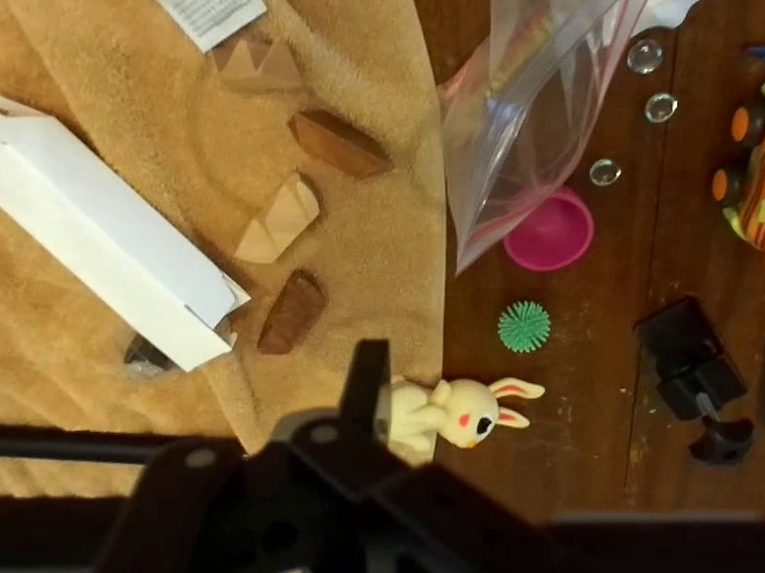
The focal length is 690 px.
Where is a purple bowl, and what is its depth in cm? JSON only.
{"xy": [547, 242], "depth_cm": 47.7}
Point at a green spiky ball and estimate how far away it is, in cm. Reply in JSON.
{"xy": [526, 318], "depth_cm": 50.8}
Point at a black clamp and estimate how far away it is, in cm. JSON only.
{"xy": [698, 386], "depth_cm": 48.9}
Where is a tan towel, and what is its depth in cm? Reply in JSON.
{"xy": [5, 10], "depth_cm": 37.4}
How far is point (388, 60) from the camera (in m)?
0.413
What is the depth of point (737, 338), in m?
0.561
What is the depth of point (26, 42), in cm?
38.4
